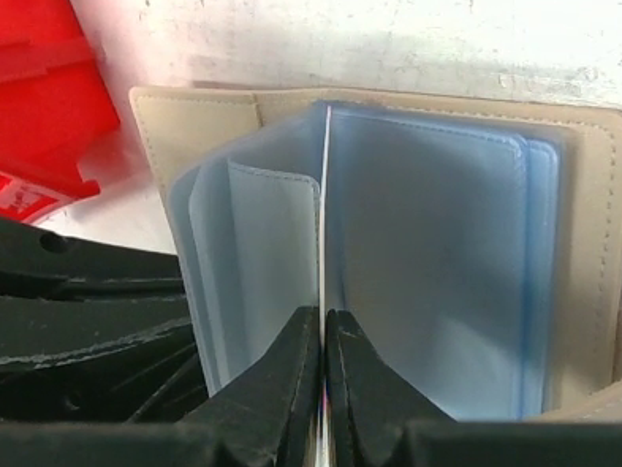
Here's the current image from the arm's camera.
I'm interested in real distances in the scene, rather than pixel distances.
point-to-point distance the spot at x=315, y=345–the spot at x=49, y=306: 0.07 m
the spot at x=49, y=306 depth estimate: 0.16 m
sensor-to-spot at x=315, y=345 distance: 0.12 m
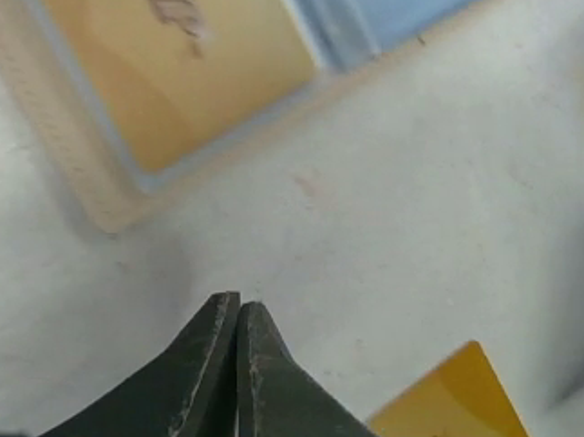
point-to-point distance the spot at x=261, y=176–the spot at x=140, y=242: 0.04 m
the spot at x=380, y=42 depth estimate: 0.19 m
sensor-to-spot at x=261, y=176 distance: 0.19 m
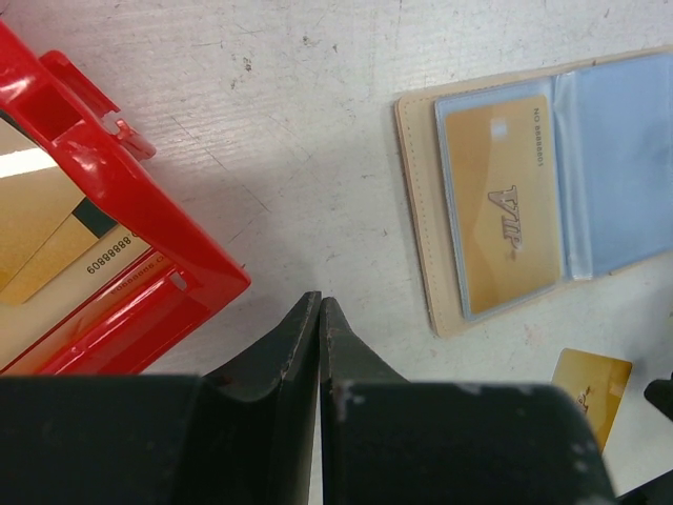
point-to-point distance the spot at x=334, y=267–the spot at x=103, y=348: 0.09 m
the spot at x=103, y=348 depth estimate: 0.11 m
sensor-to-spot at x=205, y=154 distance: 0.15 m
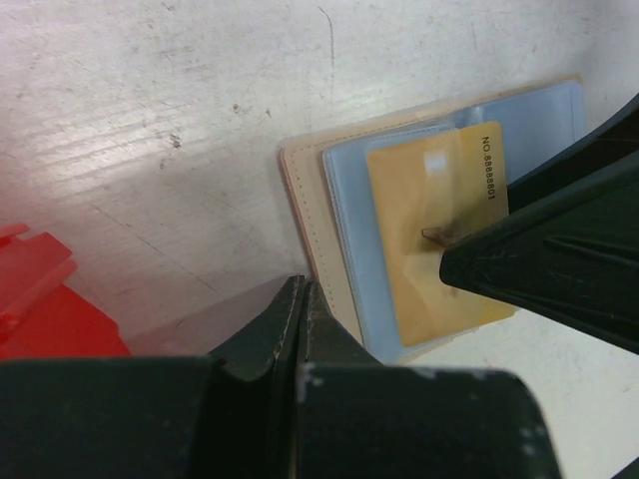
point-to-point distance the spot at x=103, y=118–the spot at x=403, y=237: 0.11 m
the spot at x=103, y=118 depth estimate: 0.12 m
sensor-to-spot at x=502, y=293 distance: 0.13 m
